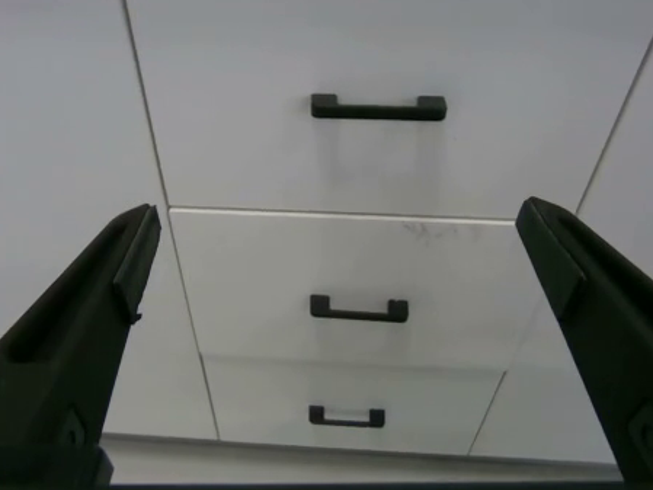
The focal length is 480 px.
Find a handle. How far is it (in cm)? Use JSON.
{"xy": [429, 111], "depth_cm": 34.1}
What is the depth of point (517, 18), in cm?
31.6
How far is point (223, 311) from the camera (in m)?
0.506
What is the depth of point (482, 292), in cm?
47.0
